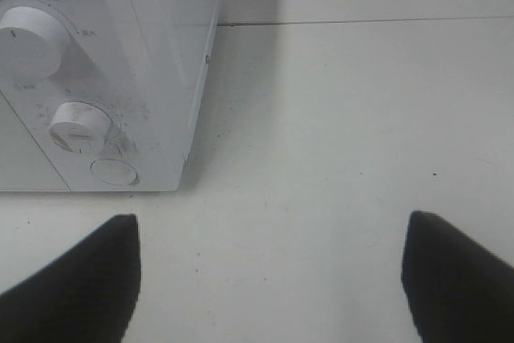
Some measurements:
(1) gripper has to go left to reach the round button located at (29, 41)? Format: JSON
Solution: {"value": true}
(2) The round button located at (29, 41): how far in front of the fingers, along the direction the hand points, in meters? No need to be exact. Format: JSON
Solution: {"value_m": 0.15}
